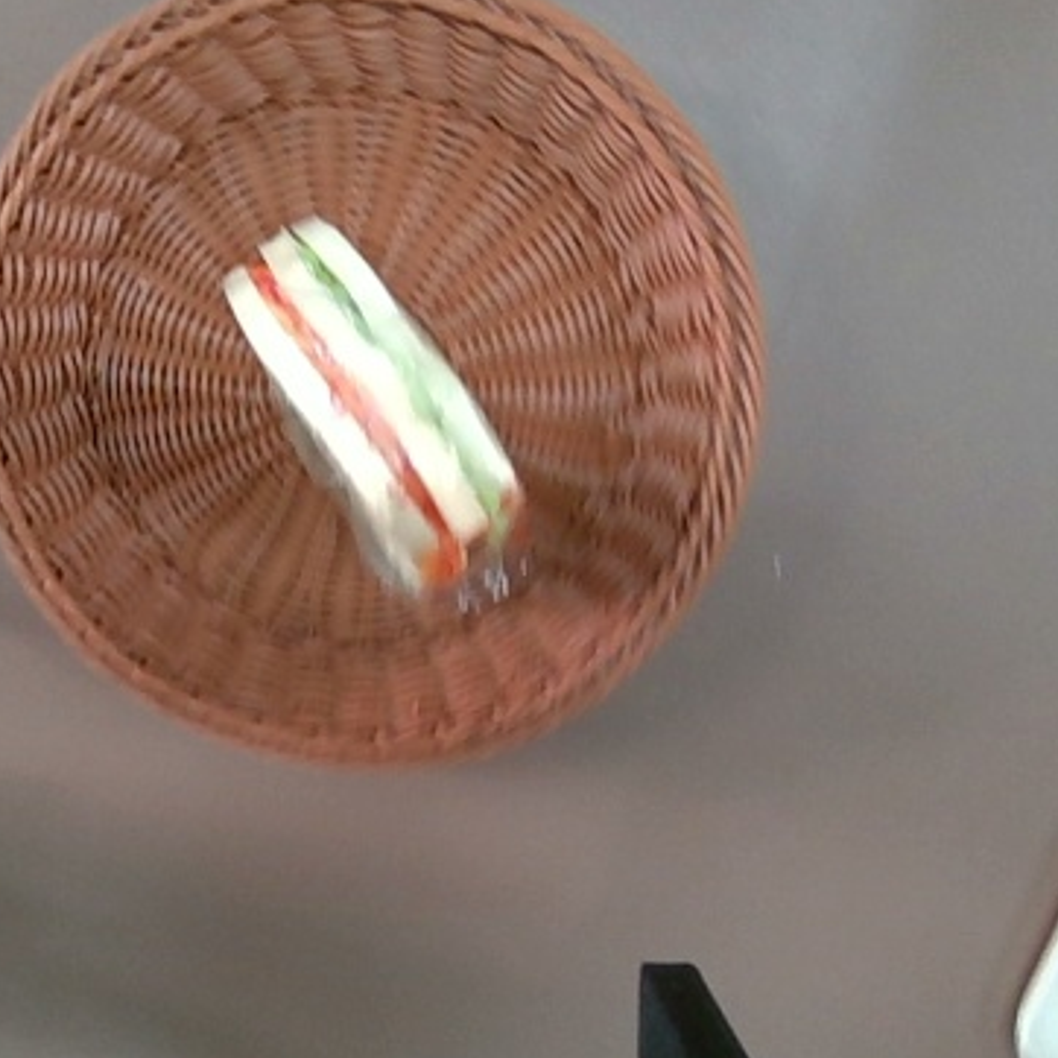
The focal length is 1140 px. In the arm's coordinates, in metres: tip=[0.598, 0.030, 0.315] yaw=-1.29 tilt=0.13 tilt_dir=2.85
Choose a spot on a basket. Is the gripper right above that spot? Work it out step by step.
Basket: at (144, 644)
Spot straight below the gripper: (387, 553)
Offset right in the image ≈ -0.101 m
Offset up in the image ≈ -0.056 m
Image right, in the arm's axes = (cos(yaw), sin(yaw)) = (cos(-1.29), sin(-1.29)) = (0.277, -0.961)
Image up, in the arm's axes = (-sin(yaw), cos(yaw)) = (0.961, 0.277)
Move = offset right × image right + offset up × image up = -0.101 × (0.277, -0.961) + (-0.056) × (0.961, 0.277) = (-0.082, 0.082) m
New position = tip + move = (0.598, 0.030) + (-0.082, 0.082) = (0.516, 0.112) m
Distance to move = √((-0.082)² + 0.082²) = 0.116 m
Lined up (within 0.02 m)? 0.116 ≥ 0.02, so no
